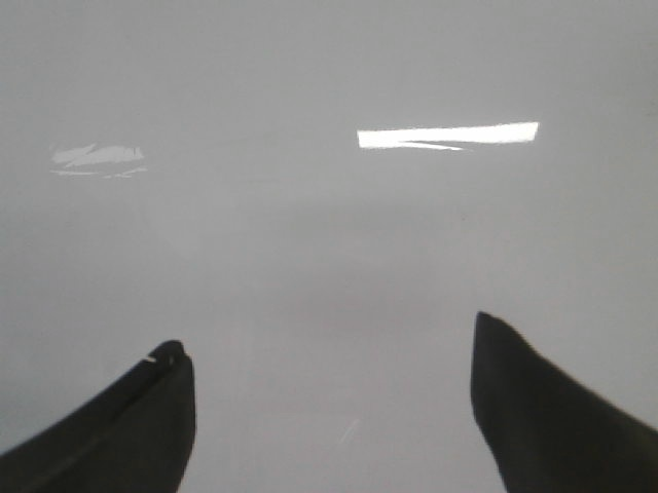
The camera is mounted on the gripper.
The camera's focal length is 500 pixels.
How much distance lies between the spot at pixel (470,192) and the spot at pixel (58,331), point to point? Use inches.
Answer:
14.4 in
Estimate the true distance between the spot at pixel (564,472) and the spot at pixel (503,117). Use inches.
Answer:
12.9 in
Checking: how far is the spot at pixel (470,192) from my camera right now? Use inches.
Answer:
14.9 in
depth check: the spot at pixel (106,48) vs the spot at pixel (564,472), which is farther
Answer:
The spot at pixel (106,48)
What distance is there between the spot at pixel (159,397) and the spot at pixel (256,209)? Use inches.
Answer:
12.4 in
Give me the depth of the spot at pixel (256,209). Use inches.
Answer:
16.0 in
